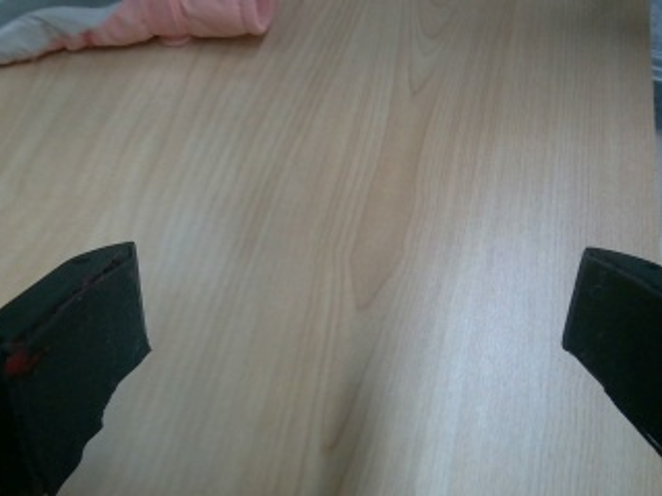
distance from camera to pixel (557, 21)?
Roughly 27.7 cm.
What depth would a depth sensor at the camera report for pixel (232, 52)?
Roughly 26.2 cm.
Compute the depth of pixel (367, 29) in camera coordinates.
Roughly 27.2 cm.
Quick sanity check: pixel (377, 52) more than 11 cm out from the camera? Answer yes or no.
Yes.
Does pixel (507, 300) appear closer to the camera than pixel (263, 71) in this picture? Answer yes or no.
Yes.
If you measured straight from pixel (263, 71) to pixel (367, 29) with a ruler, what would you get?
Roughly 6.9 cm.
